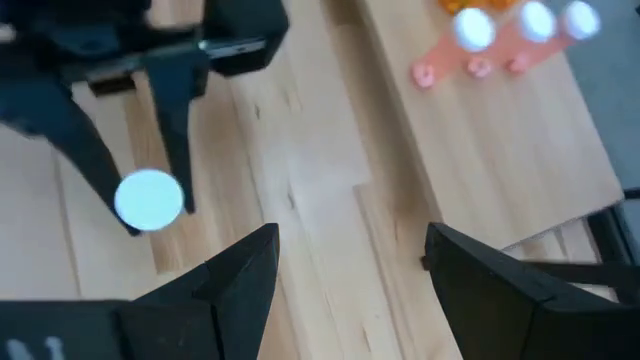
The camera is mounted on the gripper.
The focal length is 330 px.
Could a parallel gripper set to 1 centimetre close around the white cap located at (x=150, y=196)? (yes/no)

no

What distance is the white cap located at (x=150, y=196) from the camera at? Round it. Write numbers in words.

fourteen centimetres

